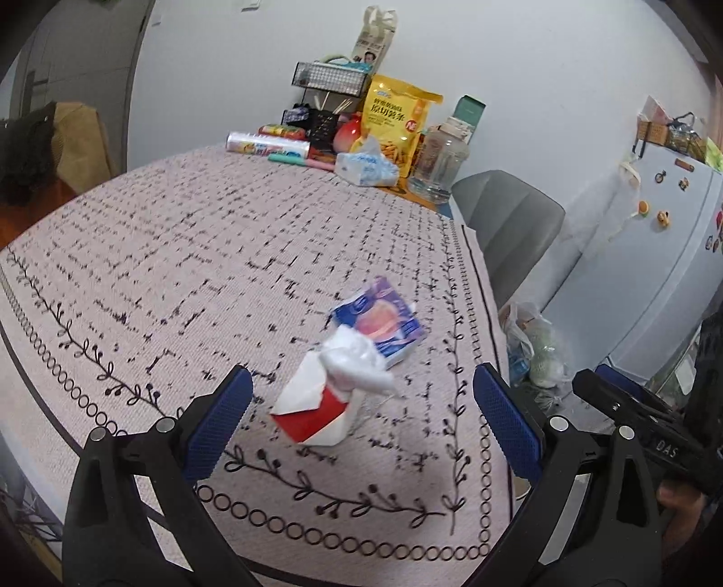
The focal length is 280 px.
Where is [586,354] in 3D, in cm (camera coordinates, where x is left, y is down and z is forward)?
(-89.1, 25.9, 80.9)

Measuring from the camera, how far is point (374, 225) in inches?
17.31

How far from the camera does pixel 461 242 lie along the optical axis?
51.3cm

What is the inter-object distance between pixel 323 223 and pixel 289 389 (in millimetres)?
276

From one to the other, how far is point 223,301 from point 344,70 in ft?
2.926

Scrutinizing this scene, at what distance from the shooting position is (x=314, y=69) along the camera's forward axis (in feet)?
2.374

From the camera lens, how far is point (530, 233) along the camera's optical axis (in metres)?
0.718

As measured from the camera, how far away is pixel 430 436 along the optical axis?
183 millimetres

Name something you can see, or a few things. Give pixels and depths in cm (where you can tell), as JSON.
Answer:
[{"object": "pink patterned tablecloth", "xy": [181, 253], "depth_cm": 24.9}, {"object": "crumpled white tissue", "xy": [355, 359], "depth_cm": 17.1}, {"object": "fridge", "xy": [655, 253]}, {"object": "wire rack", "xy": [328, 81]}]

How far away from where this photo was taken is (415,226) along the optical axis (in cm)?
49.2

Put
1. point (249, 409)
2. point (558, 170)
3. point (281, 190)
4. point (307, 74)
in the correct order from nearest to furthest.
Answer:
point (249, 409), point (281, 190), point (307, 74), point (558, 170)

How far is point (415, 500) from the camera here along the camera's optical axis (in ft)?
0.461

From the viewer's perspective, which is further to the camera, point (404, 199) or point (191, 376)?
point (404, 199)

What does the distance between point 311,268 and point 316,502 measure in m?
0.228

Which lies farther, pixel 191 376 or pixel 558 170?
pixel 558 170

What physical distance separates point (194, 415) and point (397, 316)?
0.551 ft

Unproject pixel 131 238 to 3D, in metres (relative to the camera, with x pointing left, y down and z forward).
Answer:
(0.267, -0.059, 0.238)

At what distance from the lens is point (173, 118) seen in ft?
3.290
